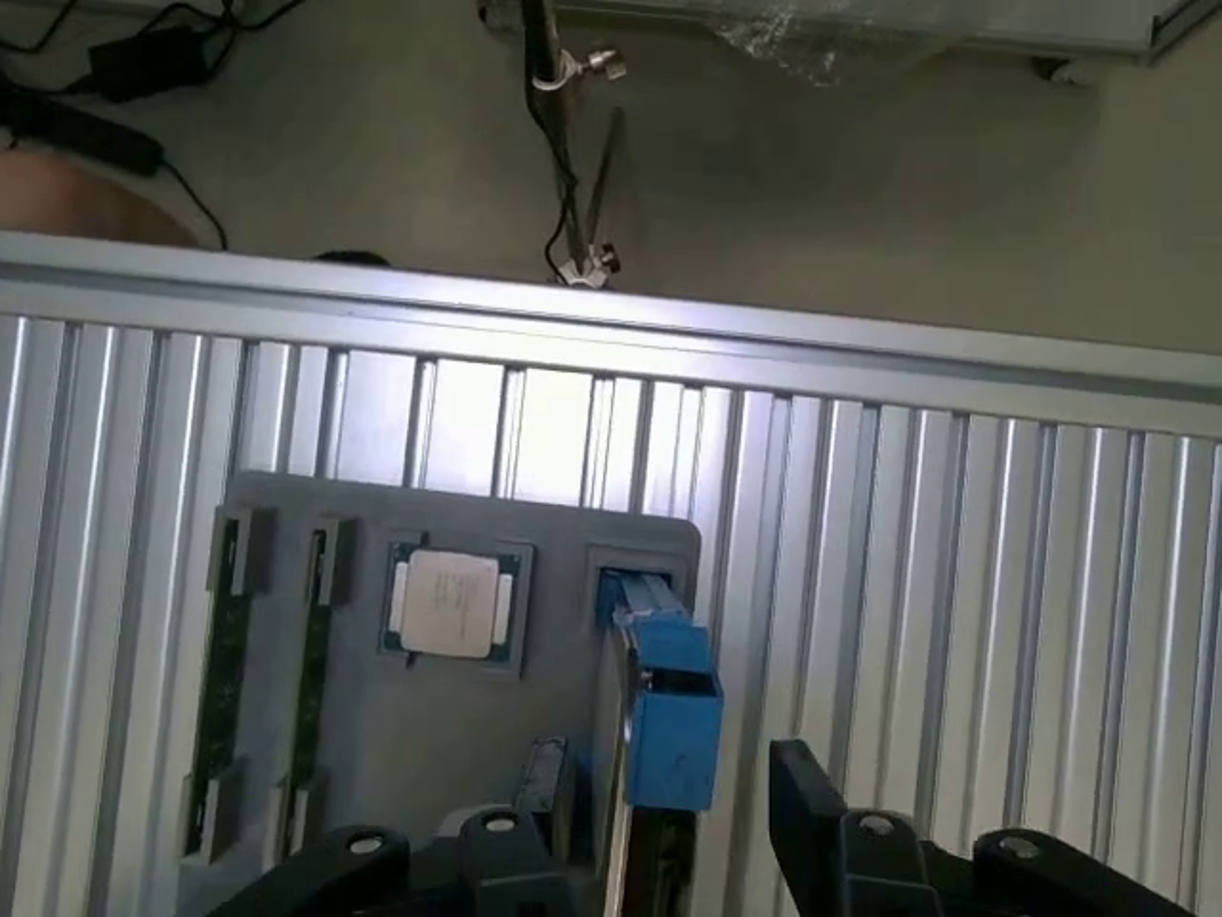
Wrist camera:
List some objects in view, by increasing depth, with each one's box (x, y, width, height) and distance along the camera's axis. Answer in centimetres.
- blue connector: [607, 573, 117, 239], 16.8 cm
- gray plastic board: [179, 472, 520, 439], 31.8 cm
- metal stand pole: [521, 0, 67, 264], 39.2 cm
- black power adapter: [88, 25, 122, 78], 114.2 cm

